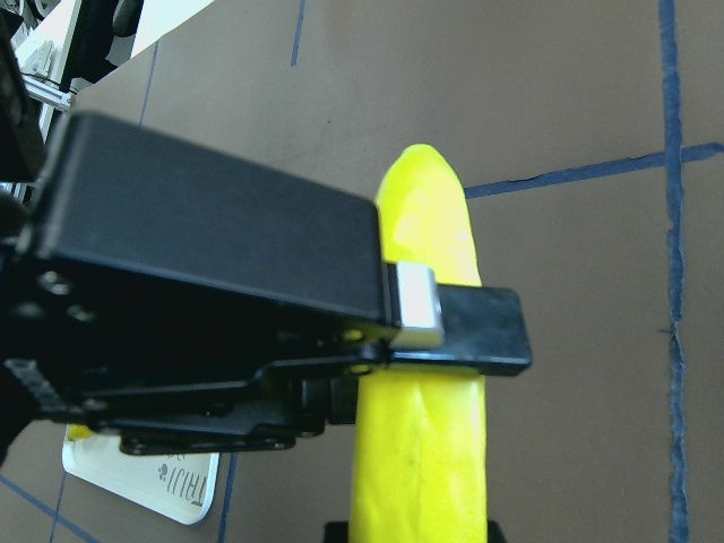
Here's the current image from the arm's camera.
The distance from the camera to point [51, 97] exceeds that to point [638, 213] by 79.4 cm.
Of point [498, 513] and point [5, 241], the camera is farther from point [498, 513].
Checking point [332, 412] against point [192, 17], the farther from the camera turns out to be point [192, 17].
The depth of point [696, 162] is 31.8 cm.
The segment joining point [498, 513] and point [51, 97] has a length of 121.6 cm.
The direct distance between point [638, 213] and point [332, 412] works out to 27.2 cm.
